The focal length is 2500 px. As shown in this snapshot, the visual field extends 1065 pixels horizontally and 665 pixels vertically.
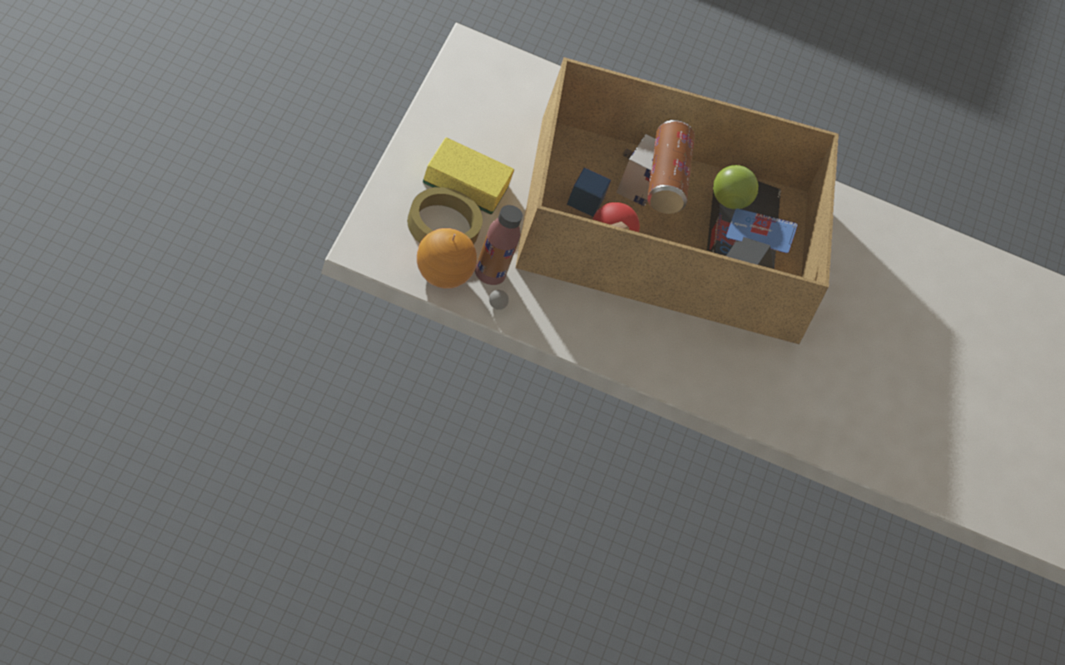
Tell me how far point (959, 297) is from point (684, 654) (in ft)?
2.585

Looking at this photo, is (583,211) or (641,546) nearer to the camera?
(583,211)

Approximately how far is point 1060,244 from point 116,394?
187.5 cm

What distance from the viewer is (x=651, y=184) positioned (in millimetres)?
3373

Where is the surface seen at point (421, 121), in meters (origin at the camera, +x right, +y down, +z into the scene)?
(-0.155, -0.294, 3.487)

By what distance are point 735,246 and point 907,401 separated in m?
0.313

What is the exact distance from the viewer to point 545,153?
132.11 inches

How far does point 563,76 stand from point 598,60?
1.384 m

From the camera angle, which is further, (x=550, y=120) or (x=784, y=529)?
(x=784, y=529)

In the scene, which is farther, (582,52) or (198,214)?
(582,52)

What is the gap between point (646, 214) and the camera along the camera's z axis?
347.5cm

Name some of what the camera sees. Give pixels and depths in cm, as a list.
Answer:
- cube [588,192]: 341.6 cm
- box [638,173]: 344.7 cm

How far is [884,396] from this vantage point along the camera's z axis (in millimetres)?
3368

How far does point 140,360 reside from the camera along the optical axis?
405.9cm

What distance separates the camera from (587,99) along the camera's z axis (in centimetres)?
351.0

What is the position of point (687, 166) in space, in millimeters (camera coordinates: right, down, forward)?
(210, -225, 3392)

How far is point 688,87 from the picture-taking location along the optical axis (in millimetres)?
4823

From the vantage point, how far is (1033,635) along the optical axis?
415.4 centimetres
